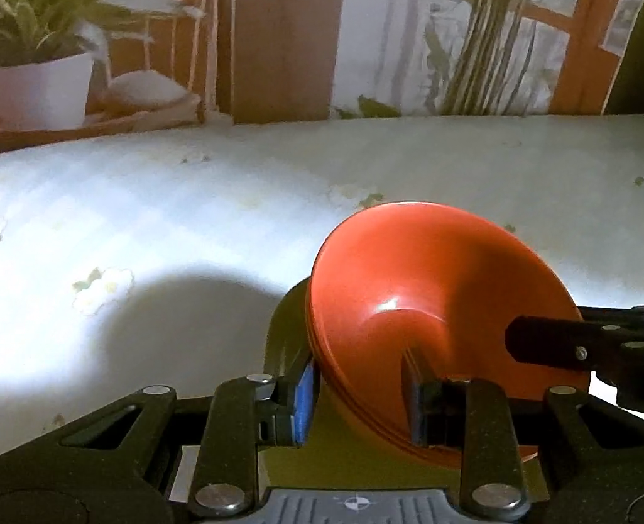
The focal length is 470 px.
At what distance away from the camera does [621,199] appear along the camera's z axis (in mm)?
361

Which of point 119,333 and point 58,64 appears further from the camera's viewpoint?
point 58,64

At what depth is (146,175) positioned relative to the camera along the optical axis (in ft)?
1.10

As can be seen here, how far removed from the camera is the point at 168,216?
30.9 centimetres

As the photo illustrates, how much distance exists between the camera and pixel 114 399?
0.720 ft

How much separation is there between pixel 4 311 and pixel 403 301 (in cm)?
23.8

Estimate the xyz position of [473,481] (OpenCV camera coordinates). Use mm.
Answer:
(22, 33, 62)

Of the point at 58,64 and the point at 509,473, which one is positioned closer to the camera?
the point at 509,473

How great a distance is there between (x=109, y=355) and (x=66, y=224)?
0.12 meters

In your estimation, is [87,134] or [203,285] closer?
[203,285]

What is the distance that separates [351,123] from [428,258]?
9.60 inches

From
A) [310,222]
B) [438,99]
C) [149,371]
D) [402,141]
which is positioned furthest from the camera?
[438,99]

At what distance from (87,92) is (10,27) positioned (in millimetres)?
108

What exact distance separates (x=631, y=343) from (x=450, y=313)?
0.276ft

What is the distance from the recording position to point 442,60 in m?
0.44

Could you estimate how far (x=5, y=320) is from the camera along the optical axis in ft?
0.79

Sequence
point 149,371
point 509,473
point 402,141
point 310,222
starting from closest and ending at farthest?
point 509,473 < point 149,371 < point 310,222 < point 402,141

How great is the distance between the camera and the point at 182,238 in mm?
297

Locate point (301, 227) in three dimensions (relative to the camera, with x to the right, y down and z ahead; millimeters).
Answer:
(-13, -23, 310)

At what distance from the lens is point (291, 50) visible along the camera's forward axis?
1.364 ft

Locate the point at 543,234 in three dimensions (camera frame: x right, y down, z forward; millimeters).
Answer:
(163, -19, 322)

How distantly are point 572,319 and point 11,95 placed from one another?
50.2cm

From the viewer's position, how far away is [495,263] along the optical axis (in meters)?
0.20
